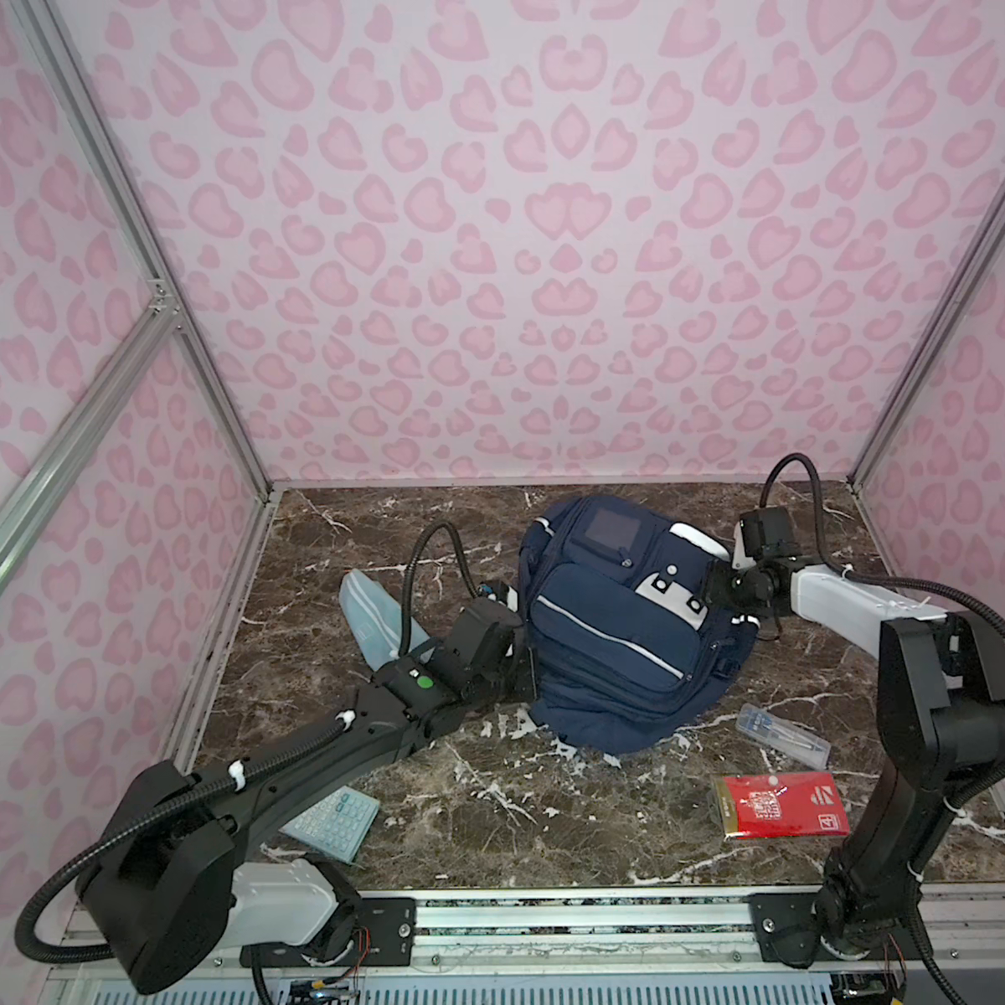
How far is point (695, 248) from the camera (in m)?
0.929
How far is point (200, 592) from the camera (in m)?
1.077
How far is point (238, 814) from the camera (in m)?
0.437
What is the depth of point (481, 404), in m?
1.135
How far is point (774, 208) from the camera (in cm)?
88.4
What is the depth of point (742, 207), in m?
0.884
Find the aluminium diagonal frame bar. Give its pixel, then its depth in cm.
(159, 314), 91.3 cm
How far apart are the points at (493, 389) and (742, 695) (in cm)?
65.2
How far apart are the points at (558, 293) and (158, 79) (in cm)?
56.9
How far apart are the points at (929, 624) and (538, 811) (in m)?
0.535
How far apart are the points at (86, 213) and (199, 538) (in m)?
0.496
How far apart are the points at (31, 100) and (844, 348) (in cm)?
115.9
